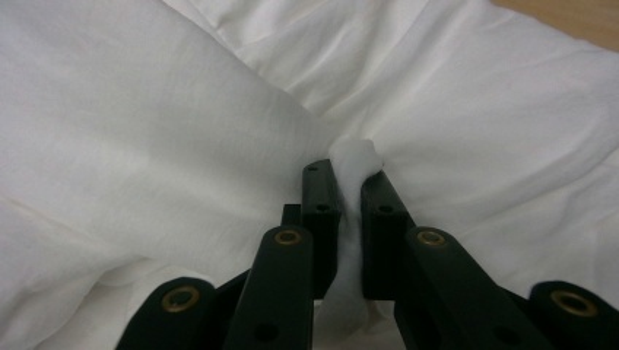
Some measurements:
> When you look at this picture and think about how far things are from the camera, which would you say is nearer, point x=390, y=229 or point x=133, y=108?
Point x=390, y=229
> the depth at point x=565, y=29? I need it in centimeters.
15.1 cm
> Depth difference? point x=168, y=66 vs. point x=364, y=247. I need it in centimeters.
4.9 cm
